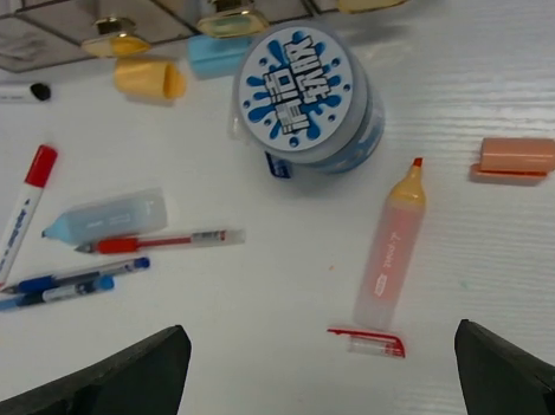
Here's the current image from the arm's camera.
Q1. right of the claw: the red pen at (123, 245)? True or false?
A1. false

Q2. right of the claw: the red-capped marker at (36, 180)? True or false?
A2. false

Q3. What is the forward (approach-axis) distance from the jaw tips to the red-capped marker at (36, 180)? (Unit: centimeters) Roughly is fine.
A3. 19 centimetres

